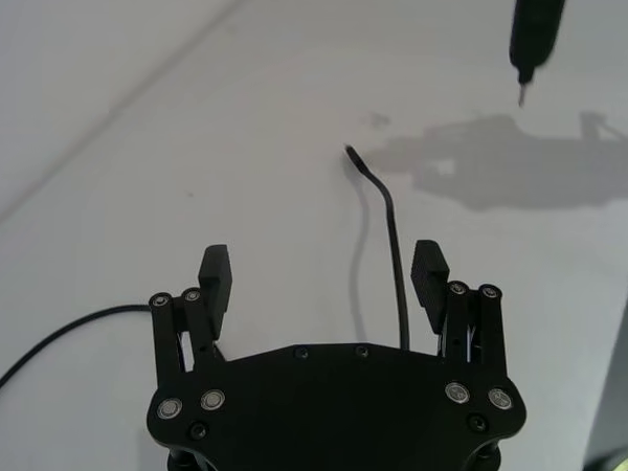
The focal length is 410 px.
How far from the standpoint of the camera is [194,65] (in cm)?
50.4

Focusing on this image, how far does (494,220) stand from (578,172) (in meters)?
0.07

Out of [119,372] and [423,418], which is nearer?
[423,418]

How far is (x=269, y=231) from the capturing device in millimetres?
326

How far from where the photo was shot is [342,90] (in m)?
0.41

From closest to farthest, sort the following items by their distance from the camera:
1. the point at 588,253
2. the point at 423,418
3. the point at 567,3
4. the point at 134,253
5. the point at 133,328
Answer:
the point at 423,418 → the point at 588,253 → the point at 133,328 → the point at 134,253 → the point at 567,3

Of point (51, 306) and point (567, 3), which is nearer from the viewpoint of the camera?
point (51, 306)

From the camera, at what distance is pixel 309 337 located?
26.8cm

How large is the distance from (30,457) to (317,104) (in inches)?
14.14

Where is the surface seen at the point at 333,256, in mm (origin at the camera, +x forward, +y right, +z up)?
(299, 14, -15)

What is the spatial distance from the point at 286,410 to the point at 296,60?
0.43 m

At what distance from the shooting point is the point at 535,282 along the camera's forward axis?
0.839 feet

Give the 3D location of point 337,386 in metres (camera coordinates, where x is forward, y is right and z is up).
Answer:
(0.103, 0.006, -0.038)

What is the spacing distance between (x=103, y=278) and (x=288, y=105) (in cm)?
23.6

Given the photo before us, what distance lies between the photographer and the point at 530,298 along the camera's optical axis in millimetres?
250

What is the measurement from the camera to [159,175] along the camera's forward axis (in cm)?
39.6

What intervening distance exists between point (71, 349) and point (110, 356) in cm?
3.6

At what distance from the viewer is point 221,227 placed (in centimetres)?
34.0

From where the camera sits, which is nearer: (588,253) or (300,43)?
(588,253)

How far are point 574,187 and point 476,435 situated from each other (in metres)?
0.26

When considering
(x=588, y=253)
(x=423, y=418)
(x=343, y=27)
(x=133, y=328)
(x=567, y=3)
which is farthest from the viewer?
(x=343, y=27)

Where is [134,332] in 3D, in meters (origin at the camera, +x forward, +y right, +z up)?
(0.300, -0.132, -0.071)

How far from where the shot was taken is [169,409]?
9.8cm
